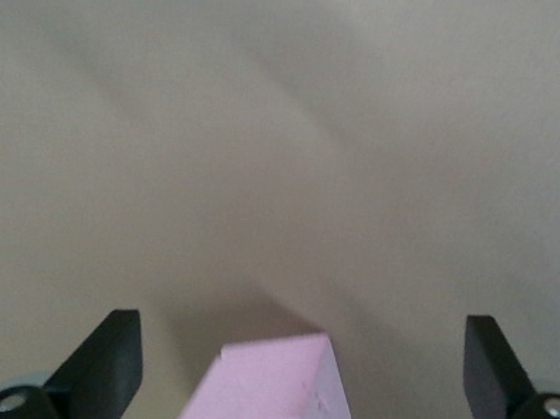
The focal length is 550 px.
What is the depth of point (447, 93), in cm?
25.5
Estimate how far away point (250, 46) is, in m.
0.265
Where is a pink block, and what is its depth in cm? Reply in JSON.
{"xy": [269, 409], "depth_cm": 23.8}
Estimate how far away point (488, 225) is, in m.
0.264
